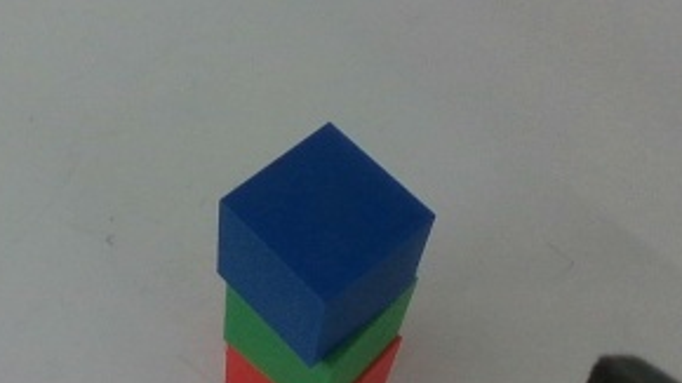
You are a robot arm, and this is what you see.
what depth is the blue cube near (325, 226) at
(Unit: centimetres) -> roughly 33.8 centimetres
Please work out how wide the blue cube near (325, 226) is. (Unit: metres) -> roughly 0.065 metres
